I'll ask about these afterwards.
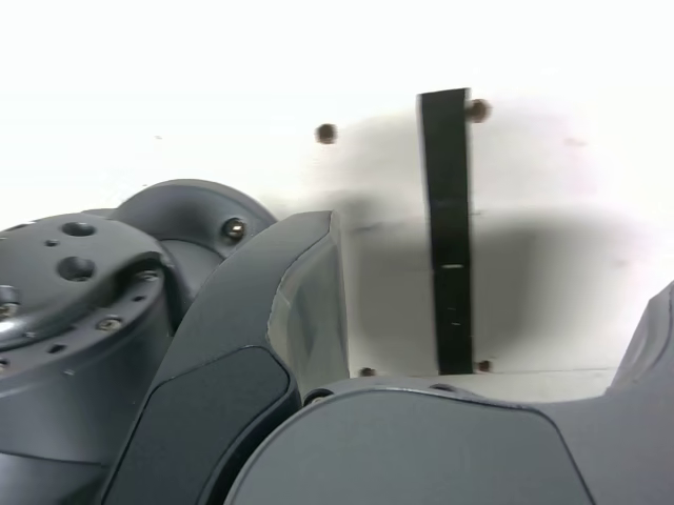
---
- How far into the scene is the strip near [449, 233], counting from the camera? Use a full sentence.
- In camera coordinates, the strip near [449, 233] has a depth of 19.4 centimeters.
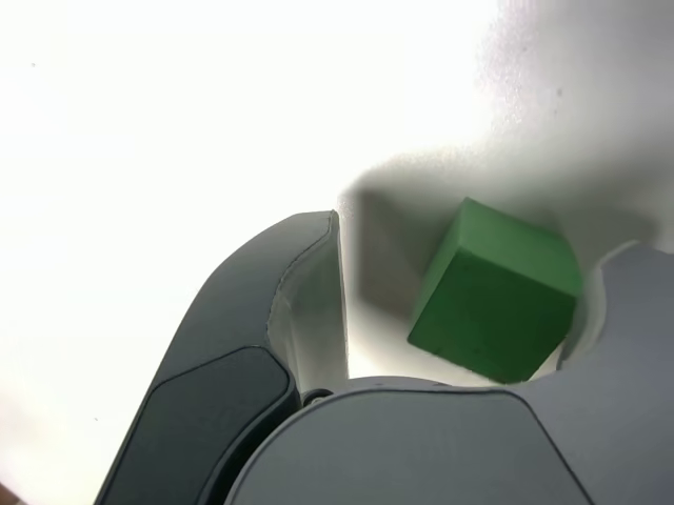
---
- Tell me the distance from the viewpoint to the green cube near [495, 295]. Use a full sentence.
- The distance from the camera to the green cube near [495, 295] comes out to 11.7 centimeters.
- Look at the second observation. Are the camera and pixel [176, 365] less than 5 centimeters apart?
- No.
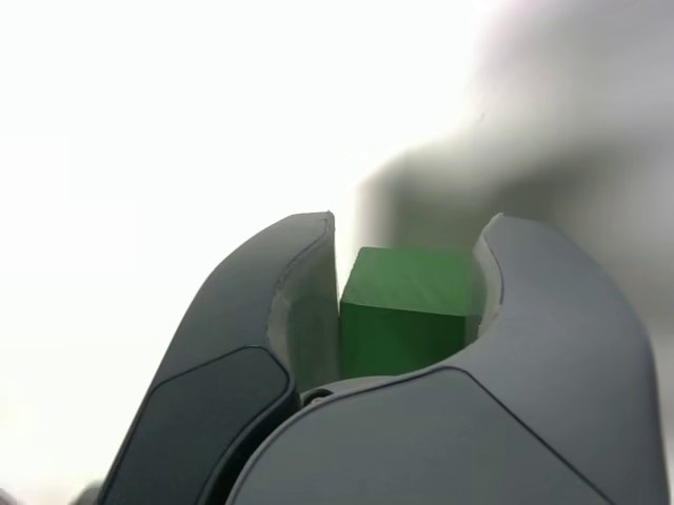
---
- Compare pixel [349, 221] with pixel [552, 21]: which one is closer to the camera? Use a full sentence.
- Measured from the camera, the closer of pixel [349, 221] and pixel [552, 21] is pixel [552, 21].
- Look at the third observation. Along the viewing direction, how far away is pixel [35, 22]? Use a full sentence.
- The estimated depth of pixel [35, 22] from the camera is 19.2 centimeters.
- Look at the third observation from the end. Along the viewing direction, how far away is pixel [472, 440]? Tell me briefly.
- The range from the camera to pixel [472, 440] is 5.3 centimeters.
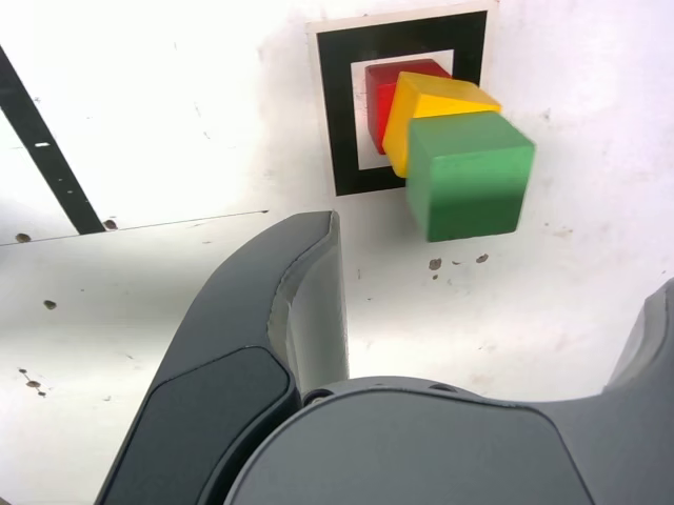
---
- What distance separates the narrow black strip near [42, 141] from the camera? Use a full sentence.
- The depth at the narrow black strip near [42, 141] is 25.4 centimeters.
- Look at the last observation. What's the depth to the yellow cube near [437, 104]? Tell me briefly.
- The yellow cube near [437, 104] sits 18.0 centimeters from the camera.
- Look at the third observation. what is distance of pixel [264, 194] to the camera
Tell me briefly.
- The z-distance from the camera to pixel [264, 194] is 20.4 centimeters.
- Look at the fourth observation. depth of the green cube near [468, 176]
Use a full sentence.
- The distance between the lens and the green cube near [468, 176] is 15.8 centimeters.
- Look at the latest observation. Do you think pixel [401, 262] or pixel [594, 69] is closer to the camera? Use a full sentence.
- Between pixel [401, 262] and pixel [594, 69], the one more in the foreground is pixel [594, 69].
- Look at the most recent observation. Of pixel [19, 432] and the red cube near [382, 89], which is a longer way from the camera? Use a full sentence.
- Between pixel [19, 432] and the red cube near [382, 89], the greater distance from the camera belongs to pixel [19, 432].
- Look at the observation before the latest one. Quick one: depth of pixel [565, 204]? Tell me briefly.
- The range from the camera to pixel [565, 204] is 17.1 centimeters.
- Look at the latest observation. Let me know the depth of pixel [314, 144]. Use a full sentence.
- Seen from the camera, pixel [314, 144] lies at a depth of 27.0 centimeters.
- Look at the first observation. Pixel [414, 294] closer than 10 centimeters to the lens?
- No.
